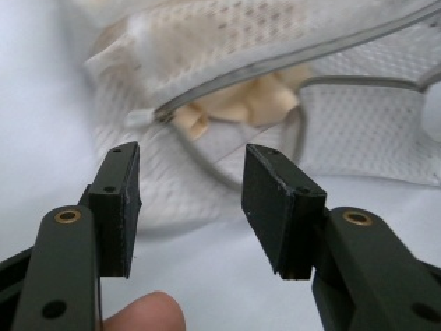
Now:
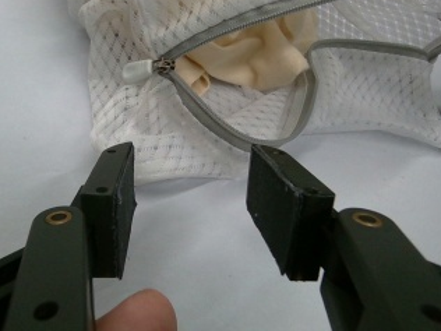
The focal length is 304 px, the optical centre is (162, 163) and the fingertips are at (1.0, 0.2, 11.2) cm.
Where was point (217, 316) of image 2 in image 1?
out of view
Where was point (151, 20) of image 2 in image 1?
[151, 74]
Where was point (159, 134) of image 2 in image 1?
[159, 180]
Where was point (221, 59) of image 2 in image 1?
[218, 99]
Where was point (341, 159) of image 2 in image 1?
[334, 197]
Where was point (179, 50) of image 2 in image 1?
[177, 103]
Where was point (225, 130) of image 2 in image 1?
[220, 174]
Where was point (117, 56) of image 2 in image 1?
[120, 105]
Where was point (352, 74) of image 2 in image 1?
[342, 110]
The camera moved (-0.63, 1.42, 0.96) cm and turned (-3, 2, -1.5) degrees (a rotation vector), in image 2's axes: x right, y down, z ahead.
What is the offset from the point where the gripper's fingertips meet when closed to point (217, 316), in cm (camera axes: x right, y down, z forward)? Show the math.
Same point in image 1: out of view, so can't triangulate
Depth by eye ≈ 11.0 cm
Right of the camera = (x - centre x) * depth / focal length = (217 - 162) * 11.0 / 304 = 2.0 cm
Down from the camera = (y - centre y) * depth / focal length = (316 - 163) * 11.0 / 304 = 5.5 cm
Offset = (right, down, depth) - fingertips = (2.0, 5.5, 11.0) - (1.0, 0.2, 11.2) = (1.0, 5.3, -0.2) cm
Between the fingers? no
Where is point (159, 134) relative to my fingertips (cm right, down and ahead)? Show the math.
Same point in image 1: (159, 180)
Lens distortion: small
Without the rotation = (159, 180) rotated by (3, -2, 1.5) degrees = (148, 164)
Disparity in y = 164 - 134 = 30 px
Pixels from centre = 164 - 163 = 1 px
Depth = (focal length * move down - pixels from centre * move ahead) / disparity = (304 * 1.42 - 1 * 0.96) / 30 = (431.68 - 0.96) / 30 = 430.72 / 30 = 14.4 cm
Right of the camera = (x - centre x) * depth / focal length = (159 - 162) * 14.4 / 304 = -0.1 cm
Down from the camera = (y - centre y) * depth / focal length = (134 - 163) * 14.4 / 304 = -1.4 cm
Offset = (right, down, depth) - fingertips = (-0.1, -1.4, 14.4) - (1.0, 0.2, 11.2) = (-1.1, -1.6, 3.2) cm
Between the fingers? no
